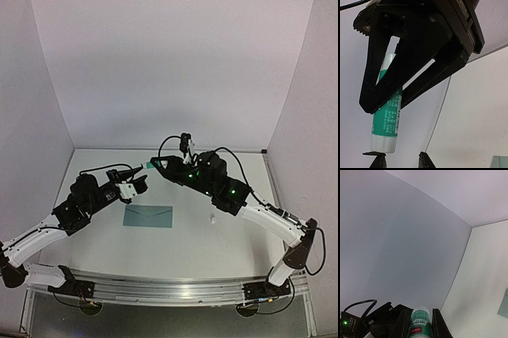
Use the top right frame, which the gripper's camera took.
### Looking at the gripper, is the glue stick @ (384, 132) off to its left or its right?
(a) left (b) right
(a)

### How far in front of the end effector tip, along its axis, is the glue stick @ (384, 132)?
0.7 centimeters

